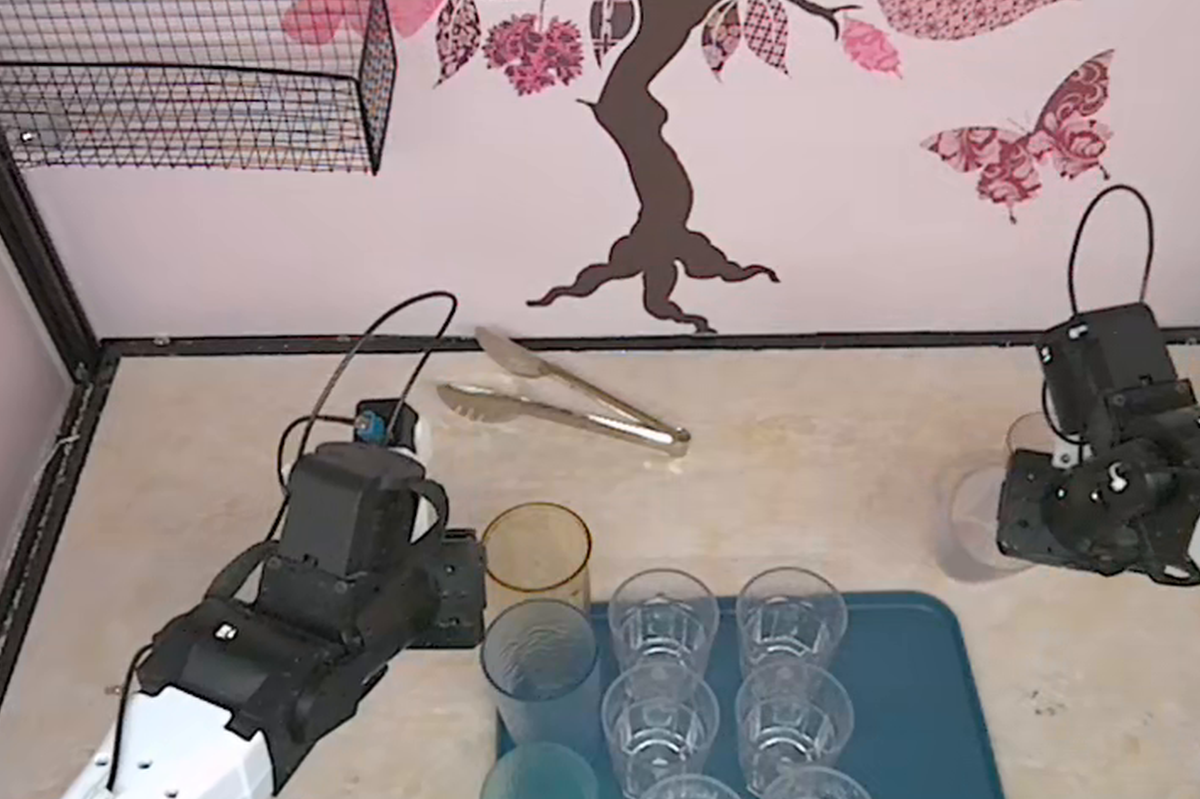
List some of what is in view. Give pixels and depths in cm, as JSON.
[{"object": "clear glass near pink", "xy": [660, 618], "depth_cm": 101.1}, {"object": "clear tumbler glass", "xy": [786, 715], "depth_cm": 94.5}, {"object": "grey blue plastic cup", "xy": [539, 659], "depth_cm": 92.1}, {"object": "teal rectangular tray", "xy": [787, 755], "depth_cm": 94.0}, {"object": "black wire mesh basket", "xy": [214, 70], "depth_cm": 81.7}, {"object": "metal serving tongs", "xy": [500, 346], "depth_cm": 118.9}]
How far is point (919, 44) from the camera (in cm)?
104.3
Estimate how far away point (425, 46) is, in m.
1.031
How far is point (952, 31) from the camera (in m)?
1.036
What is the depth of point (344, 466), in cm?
60.2
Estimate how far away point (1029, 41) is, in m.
1.039
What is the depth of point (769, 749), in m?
0.943
